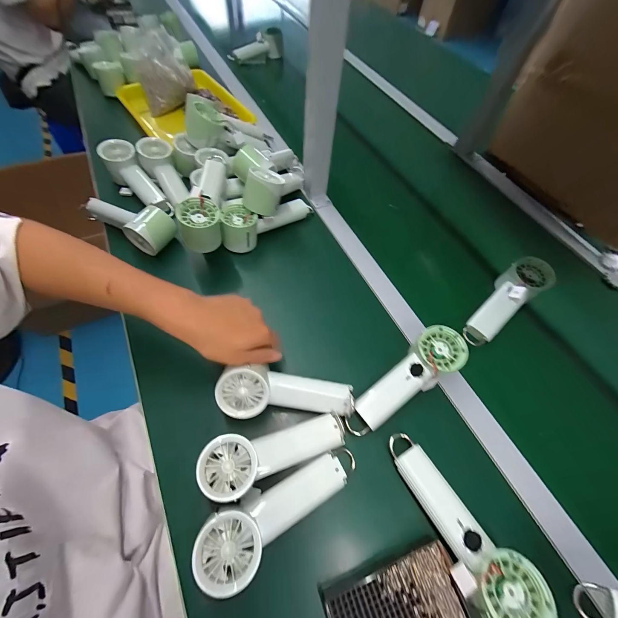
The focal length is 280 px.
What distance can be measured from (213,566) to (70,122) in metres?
1.500

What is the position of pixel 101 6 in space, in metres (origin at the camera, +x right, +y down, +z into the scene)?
(-0.757, -1.104, 1.028)

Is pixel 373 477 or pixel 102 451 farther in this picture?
pixel 373 477

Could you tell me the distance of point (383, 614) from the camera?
0.290 m

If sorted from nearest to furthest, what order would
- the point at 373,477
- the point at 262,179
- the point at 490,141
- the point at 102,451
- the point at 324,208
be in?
the point at 102,451 < the point at 373,477 < the point at 262,179 < the point at 324,208 < the point at 490,141

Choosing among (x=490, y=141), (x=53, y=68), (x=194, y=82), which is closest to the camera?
(x=490, y=141)

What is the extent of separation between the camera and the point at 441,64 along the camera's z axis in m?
0.538

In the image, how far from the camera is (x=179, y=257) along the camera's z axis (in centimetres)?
55.9

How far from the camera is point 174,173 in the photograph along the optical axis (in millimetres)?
599

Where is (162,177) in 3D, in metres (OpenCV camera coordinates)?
(-0.305, -0.272, 0.584)

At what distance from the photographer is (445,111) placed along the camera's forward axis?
25.42 inches

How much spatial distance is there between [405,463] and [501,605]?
13.8 centimetres

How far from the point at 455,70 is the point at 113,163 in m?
0.706

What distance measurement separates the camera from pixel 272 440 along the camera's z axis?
0.344m

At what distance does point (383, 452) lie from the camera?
1.236 ft

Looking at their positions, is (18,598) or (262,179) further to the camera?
(262,179)

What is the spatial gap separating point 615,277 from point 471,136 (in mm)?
449

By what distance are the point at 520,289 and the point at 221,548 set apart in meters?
0.535

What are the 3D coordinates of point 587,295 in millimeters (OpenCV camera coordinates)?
(560, -28, 565)

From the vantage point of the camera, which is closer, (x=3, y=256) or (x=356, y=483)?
(x=3, y=256)

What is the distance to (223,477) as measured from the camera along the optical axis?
30.6 centimetres

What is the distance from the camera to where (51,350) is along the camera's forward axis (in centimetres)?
115.3

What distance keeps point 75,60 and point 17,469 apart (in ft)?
3.737
